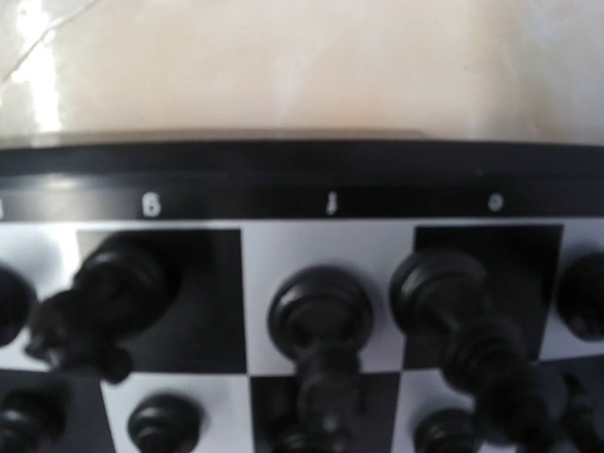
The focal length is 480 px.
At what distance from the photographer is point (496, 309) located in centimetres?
9.3

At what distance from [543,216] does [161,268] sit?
7.3 cm

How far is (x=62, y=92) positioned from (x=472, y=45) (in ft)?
0.283

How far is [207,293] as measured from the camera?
0.294ft

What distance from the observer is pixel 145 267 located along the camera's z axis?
0.275 ft

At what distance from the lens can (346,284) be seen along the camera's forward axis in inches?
3.38

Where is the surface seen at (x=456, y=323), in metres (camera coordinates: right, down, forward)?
(0.026, 0.016, 0.076)

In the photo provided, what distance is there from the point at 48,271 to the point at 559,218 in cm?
10.1

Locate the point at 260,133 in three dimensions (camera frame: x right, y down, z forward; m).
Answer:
(-0.007, -0.019, 0.098)

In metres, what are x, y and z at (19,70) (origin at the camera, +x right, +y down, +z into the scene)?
(-0.059, -0.033, 0.091)

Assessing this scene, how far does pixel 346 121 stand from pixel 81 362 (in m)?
0.067

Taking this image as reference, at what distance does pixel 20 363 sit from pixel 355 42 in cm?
9.8

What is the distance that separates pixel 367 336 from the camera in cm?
8.8

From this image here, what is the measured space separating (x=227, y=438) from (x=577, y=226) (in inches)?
3.39

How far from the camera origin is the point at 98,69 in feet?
0.302

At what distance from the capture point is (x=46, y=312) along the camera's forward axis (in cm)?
6.1

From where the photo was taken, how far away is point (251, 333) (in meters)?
0.092

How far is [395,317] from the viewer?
0.288ft
